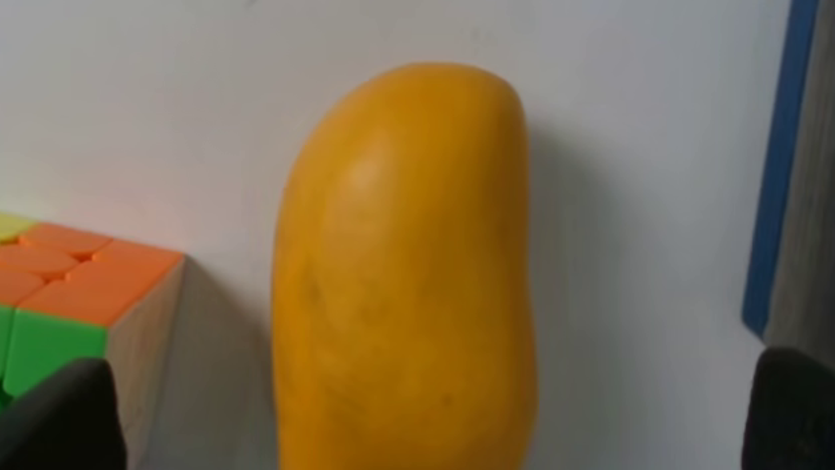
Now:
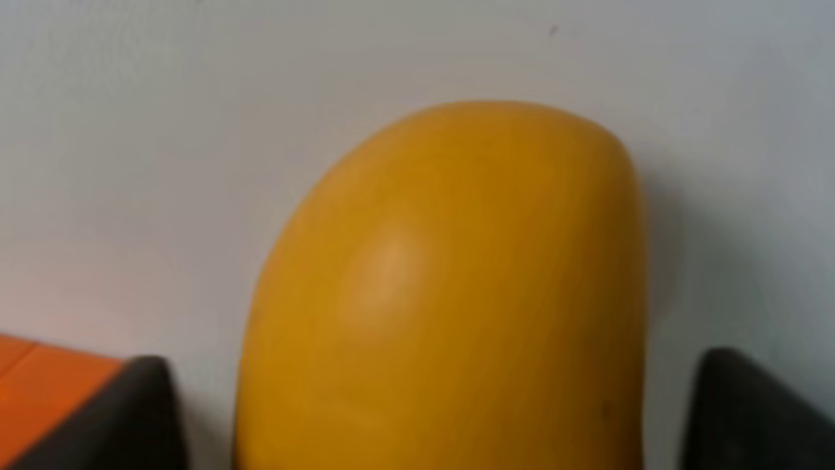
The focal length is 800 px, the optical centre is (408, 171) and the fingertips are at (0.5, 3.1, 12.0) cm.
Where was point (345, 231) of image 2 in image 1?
[348, 131]
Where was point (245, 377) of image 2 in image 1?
[283, 223]
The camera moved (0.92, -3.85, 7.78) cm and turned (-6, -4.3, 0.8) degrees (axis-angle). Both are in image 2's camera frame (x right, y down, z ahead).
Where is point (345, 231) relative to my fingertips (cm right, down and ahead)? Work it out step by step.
Match in image 1: (348, 131)
Lens distortion: small
Corrected for the turn = (348, 131) rotated by (6, 4.3, -0.8) degrees = (407, 47)
Disparity in y = 47 - 231 = -184 px
Pixels from centre = 47 - 171 = -124 px
Depth = (focal length × move down - pixels from centre × move ahead) / disparity = (800 × (-3.85) - (-124) × 7.78) / (-184) = (-3080 - (-964.72)) / (-184) = -2115.28 / (-184) = 11.5 cm
Right of the camera = (x - centre x) × depth / focal length = (345 - 408) × 11.5 / 800 = -0.9 cm
Down from the camera = (y - centre y) × depth / focal length = (231 - 171) × 11.5 / 800 = 0.9 cm
From the fingertips = (right, down, depth) - fingertips = (-0.9, 0.9, 11.5) - (0.5, 3.1, 12.0) = (-1.4, -2.2, -0.5) cm
Between the fingers? no
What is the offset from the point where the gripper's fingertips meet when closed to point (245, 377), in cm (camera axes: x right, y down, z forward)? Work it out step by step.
Match in image 1: (283, 223)
Lens distortion: small
Corrected for the turn = (283, 223) rotated by (6, 4.3, -0.8) degrees = (344, 140)
Disparity in y = 140 - 377 = -237 px
Pixels from centre = 140 - 171 = -31 px
Depth = (focal length × move down - pixels from centre × move ahead) / disparity = (800 × (-3.85) - (-31) × 7.78) / (-237) = (-3080 - (-241.18)) / (-237) = -2838.82 / (-237) = 12.0 cm
Right of the camera = (x - centre x) × depth / focal length = (245 - 408) × 12.0 / 800 = -2.4 cm
Down from the camera = (y - centre y) × depth / focal length = (377 - 171) × 12.0 / 800 = 3.1 cm
From the fingertips = (right, down, depth) - fingertips = (-2.4, 3.1, 12.0) - (0.5, 3.1, 12.0) = (-2.9, 0.0, 0.0) cm
Between the fingers? maybe
